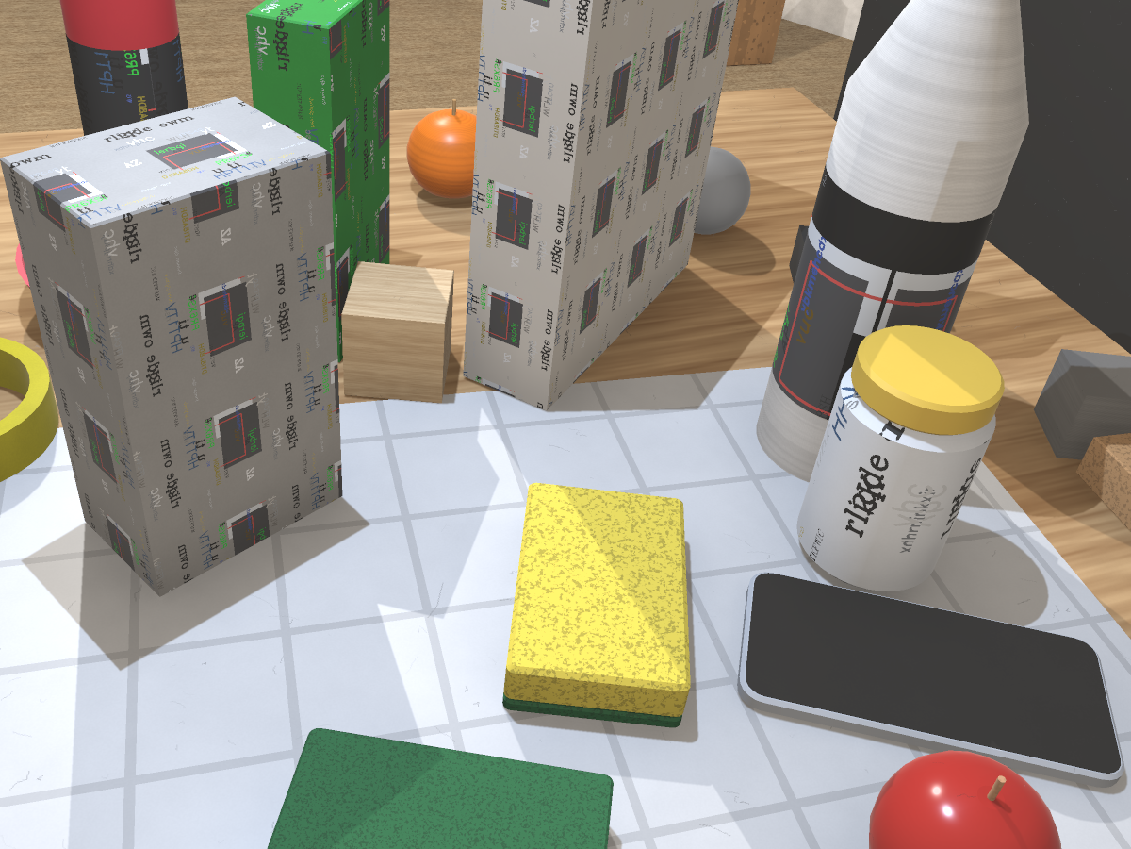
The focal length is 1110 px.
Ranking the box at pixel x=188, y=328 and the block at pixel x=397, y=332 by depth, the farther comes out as the block.
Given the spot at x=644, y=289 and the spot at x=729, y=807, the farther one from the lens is the spot at x=644, y=289.
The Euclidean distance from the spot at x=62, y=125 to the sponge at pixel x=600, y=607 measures 239.3 centimeters.
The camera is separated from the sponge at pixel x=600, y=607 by 44.2 centimeters.
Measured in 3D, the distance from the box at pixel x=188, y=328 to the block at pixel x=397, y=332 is 15.9 centimeters.
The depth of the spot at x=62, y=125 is 243.1 centimeters.
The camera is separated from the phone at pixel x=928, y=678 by 45.3 centimeters.
